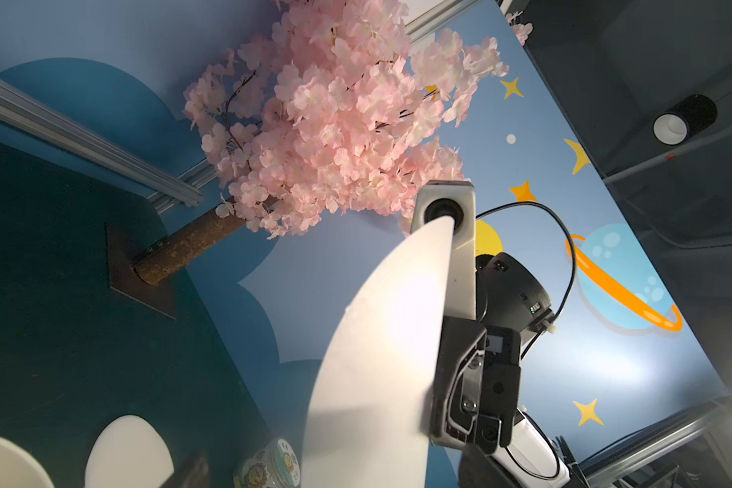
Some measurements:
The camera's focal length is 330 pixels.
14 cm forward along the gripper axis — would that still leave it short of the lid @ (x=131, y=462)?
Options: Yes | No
Yes
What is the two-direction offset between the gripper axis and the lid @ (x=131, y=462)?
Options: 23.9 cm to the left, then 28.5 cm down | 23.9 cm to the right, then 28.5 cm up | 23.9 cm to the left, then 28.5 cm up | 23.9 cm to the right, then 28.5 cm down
23.9 cm to the left, then 28.5 cm down
